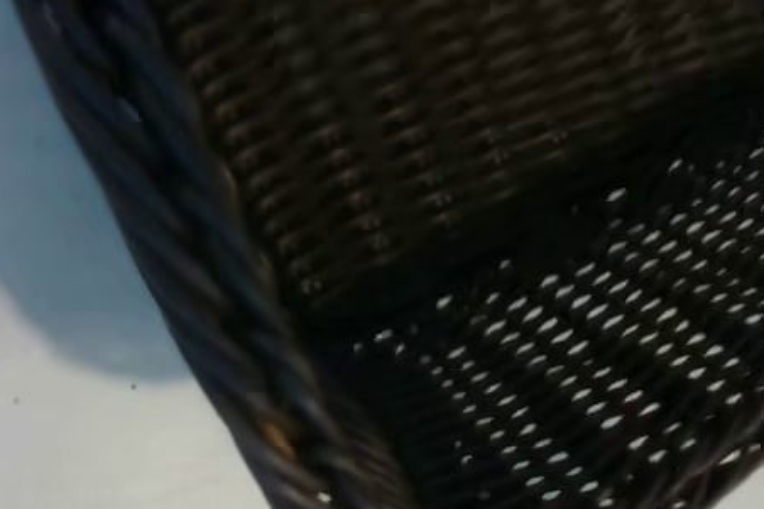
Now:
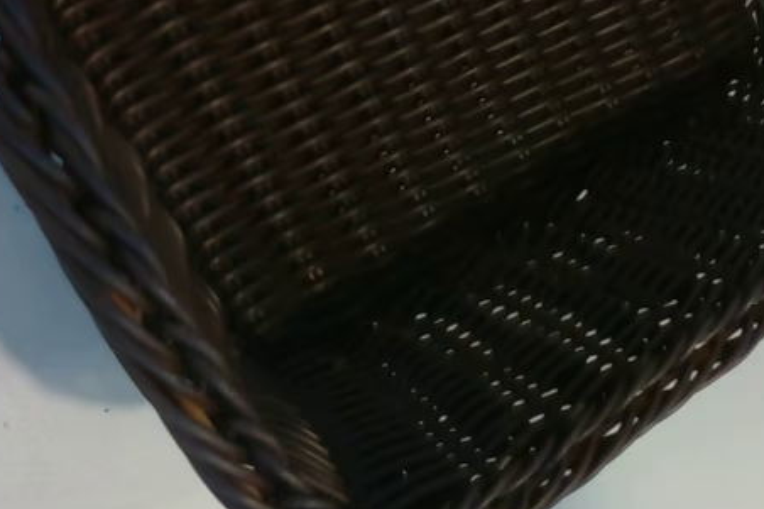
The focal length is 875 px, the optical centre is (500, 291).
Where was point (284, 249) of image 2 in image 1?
[350, 213]
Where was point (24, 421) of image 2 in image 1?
[41, 397]
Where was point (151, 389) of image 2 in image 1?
[226, 407]
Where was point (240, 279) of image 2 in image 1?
[297, 244]
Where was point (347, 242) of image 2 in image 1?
[417, 207]
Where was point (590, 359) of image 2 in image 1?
[698, 371]
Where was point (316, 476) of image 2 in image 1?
[395, 503]
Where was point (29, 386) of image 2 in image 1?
[49, 357]
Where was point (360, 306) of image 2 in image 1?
[426, 281]
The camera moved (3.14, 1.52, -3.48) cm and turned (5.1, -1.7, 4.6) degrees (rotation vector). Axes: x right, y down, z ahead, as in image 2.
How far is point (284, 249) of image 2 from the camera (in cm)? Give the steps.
Same point in image 1: (350, 213)
Lens distortion: small
With the camera's turn undone = (350, 213) rotated by (-5.1, 1.7, -4.6) degrees = (374, 302)
Disparity in x = 374 - 284 = 90 px
Pixels from centre = 374 - 500 = -126 px
Depth = (focal length * move right - pixels from centre * move ahead) / disparity = (875 * 3.14 - (-126) * (-3.48)) / 90 = (2747.5 - 438.48) / 90 = 2309.02 / 90 = 25.7 cm
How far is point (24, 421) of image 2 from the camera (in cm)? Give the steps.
Same point in image 1: (41, 397)
Lens distortion: small
With the camera's turn undone = (41, 397) rotated by (-5.1, 1.7, -4.6) degrees = (79, 511)
Disparity in y = 511 - 421 = 90 px
Pixels from centre = 511 - 291 = 220 px
Depth = (focal length * move down - pixels from centre * move ahead) / disparity = (875 * 1.52 - 220 * (-3.48)) / 90 = (1330 - (-765.6)) / 90 = 2095.6 / 90 = 23.3 cm
